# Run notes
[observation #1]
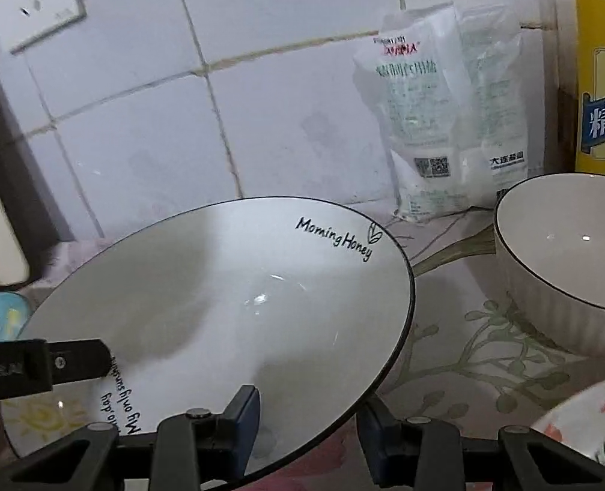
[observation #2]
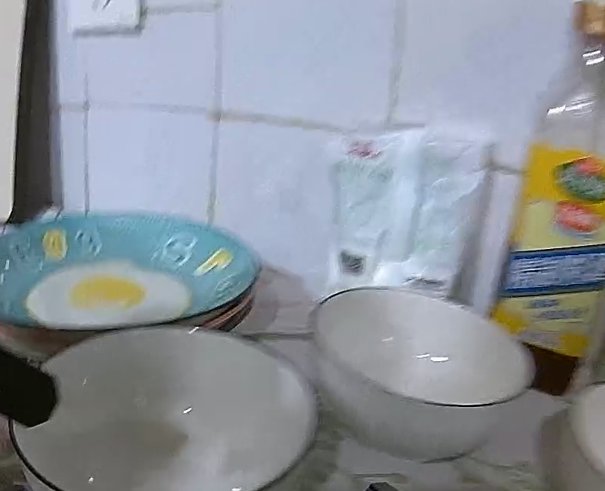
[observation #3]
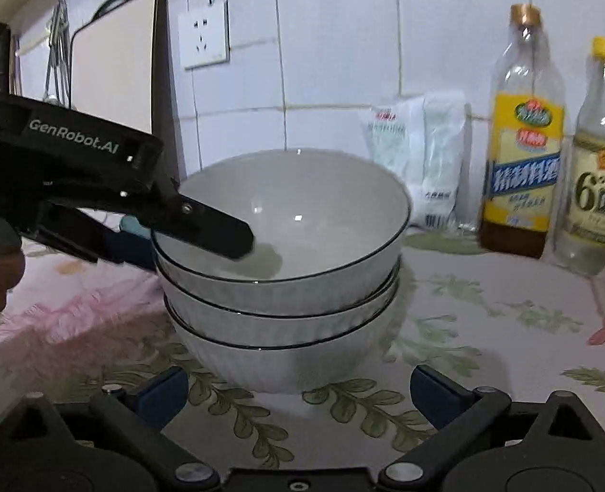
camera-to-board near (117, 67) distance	49.4 cm
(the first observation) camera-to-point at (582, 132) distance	25.4 cm
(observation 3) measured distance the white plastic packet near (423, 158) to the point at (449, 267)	12.4 cm
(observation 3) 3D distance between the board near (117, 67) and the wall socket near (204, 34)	18.0 cm
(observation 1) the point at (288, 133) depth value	34.1 cm
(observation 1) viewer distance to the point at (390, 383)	20.4 cm
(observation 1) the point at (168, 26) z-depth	29.7 cm
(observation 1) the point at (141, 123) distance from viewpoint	34.4 cm
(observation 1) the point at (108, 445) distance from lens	7.7 cm
